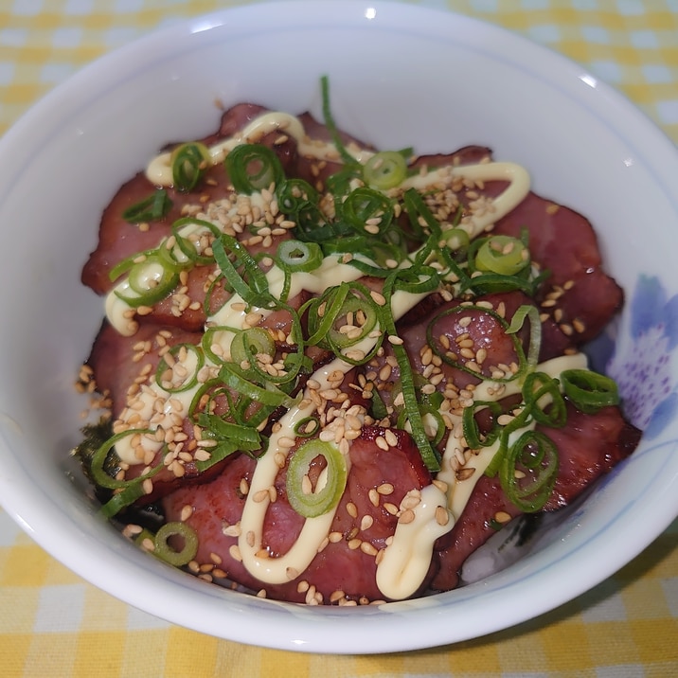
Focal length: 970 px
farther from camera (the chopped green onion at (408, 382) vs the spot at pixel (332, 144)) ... The spot at pixel (332, 144)
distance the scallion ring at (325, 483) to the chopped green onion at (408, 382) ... 0.027 meters
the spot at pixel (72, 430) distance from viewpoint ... 0.208 meters
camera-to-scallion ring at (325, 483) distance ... 0.189 meters
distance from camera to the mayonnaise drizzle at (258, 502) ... 0.190 meters
